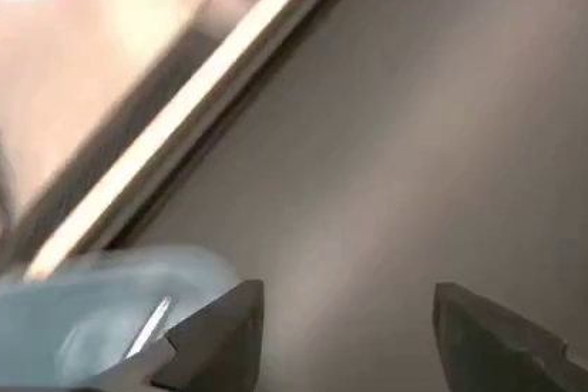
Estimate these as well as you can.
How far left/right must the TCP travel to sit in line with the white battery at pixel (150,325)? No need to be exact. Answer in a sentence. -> The horizontal offset in the image from the tool tip to the white battery at pixel (150,325) is 0.12m left.
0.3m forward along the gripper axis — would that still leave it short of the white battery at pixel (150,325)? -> nope
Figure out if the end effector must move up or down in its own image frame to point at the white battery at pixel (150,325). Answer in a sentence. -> For pointing at the white battery at pixel (150,325), the required shift in the wrist image is down.
